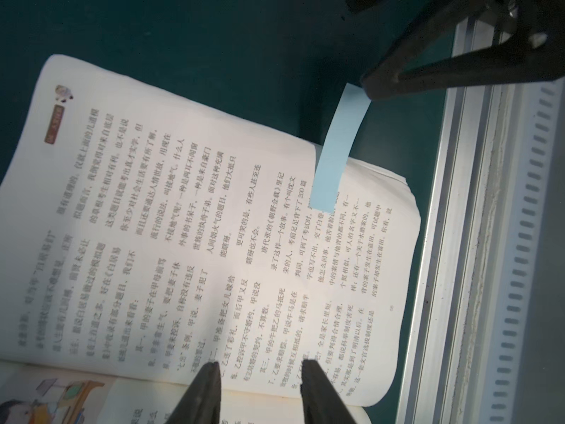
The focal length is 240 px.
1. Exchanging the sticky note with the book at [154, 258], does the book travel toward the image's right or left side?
right
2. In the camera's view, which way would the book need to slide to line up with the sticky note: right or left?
right
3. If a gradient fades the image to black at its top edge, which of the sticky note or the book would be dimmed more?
the sticky note
